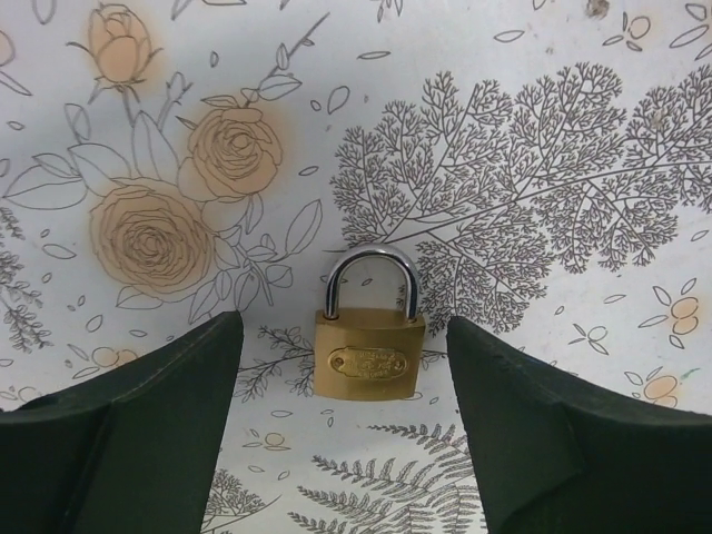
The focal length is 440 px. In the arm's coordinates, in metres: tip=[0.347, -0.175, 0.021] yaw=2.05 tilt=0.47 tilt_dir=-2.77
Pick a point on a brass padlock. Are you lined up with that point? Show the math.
Brass padlock: at (367, 347)
Where the gripper would land: (343, 323)
Gap right in the image ≈ 0.008 m
Gap up in the image ≈ -0.005 m
Image right, in the arm's axes = (cos(yaw), sin(yaw)) = (cos(2.05), sin(2.05)) = (-0.461, 0.887)
Image up, in the arm's axes = (-sin(yaw), cos(yaw)) = (-0.887, -0.461)
Move = gap right × image right + gap up × image up = 0.008 × (-0.461, 0.887) + (-0.005) × (-0.887, -0.461) = (0.001, 0.009) m
New position = tip + move = (0.347, -0.175) + (0.001, 0.009) = (0.348, -0.166) m
Distance to move = √(0.001² + 0.009²) = 0.009 m
Lined up (within 0.02 m)? 0.009 < 0.02, so yes
